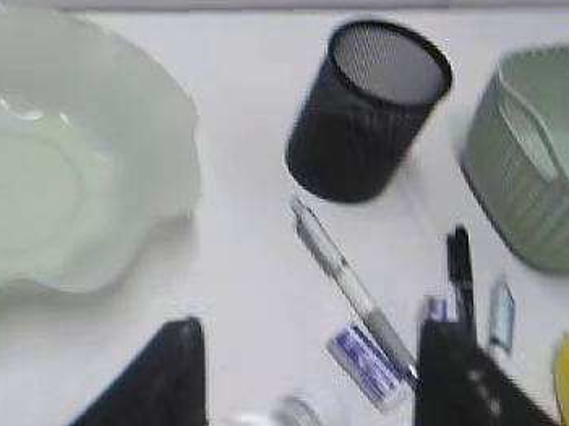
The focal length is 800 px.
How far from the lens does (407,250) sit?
495mm

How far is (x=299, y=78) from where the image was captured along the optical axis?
56.2cm

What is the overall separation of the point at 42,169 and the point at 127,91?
0.221 feet

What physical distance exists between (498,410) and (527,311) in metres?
0.422

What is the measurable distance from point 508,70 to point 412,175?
95mm

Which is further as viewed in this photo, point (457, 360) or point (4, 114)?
point (4, 114)

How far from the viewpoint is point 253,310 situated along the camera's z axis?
0.442 metres

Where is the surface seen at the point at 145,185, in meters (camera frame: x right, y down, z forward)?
(-0.082, -0.016, 0.468)

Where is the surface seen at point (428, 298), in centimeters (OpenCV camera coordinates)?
(8.6, 5.1, 47.8)

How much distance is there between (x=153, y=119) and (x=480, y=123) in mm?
202

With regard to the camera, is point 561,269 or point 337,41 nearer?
point 337,41

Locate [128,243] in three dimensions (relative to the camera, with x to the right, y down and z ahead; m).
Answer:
(-0.086, 0.017, 0.443)

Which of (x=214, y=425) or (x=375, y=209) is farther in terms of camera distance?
(x=375, y=209)

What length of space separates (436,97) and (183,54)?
0.189m

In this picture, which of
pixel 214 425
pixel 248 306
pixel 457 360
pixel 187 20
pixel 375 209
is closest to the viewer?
pixel 457 360

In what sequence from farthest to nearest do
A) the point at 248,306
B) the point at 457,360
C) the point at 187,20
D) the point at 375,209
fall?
the point at 187,20, the point at 375,209, the point at 248,306, the point at 457,360

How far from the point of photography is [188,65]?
0.541m

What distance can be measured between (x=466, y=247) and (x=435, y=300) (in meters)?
0.050

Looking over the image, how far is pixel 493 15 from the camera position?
0.675m

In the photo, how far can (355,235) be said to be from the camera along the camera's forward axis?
491 mm

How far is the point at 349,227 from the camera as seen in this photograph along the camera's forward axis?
0.493 m

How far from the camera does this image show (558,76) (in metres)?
0.564

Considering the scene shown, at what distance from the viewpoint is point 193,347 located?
4.20 inches
